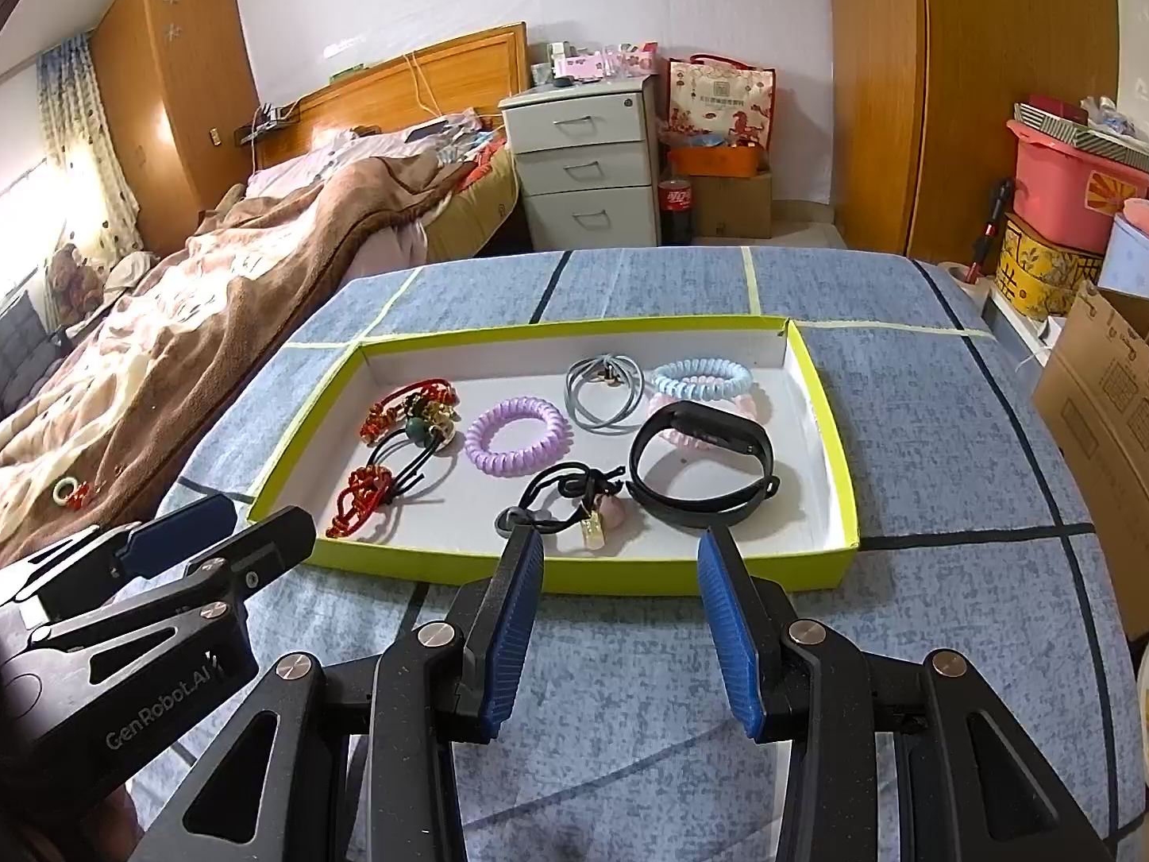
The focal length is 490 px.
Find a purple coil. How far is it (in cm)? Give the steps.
Position in the image: (499, 463)
Edges: (468, 456), (564, 417)
Apparent size = √((564 − 468)² + (456 − 417)²) = 104 px
Physical size ≈ 5.4 cm
Depth = focal length × physical size / apparent size = 490 × 5.4 / 104 = 25.4 cm
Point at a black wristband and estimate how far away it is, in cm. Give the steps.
Position in the image: (719, 427)
Edges: (688, 526), (720, 410)
Apparent size = √((720 − 688)² + (526 − 410)²) = 120 px
Physical size ≈ 5.4 cm
Depth = focal length × physical size / apparent size = 490 × 5.4 / 120 = 22.1 cm
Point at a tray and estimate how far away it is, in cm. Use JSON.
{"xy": [437, 535], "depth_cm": 21.6}
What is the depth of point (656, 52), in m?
1.265
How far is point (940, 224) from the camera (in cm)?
82.5
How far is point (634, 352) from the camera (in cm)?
28.2
